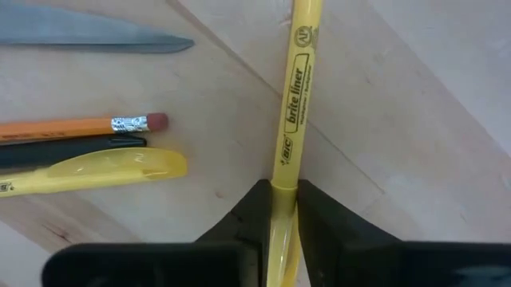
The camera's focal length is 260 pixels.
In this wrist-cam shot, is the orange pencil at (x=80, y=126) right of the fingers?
no
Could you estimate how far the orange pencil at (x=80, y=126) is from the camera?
about 4.0 in
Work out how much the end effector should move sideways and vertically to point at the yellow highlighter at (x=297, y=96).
right 0.2 in, then up 1.6 in
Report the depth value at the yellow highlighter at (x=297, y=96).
about 3.6 in
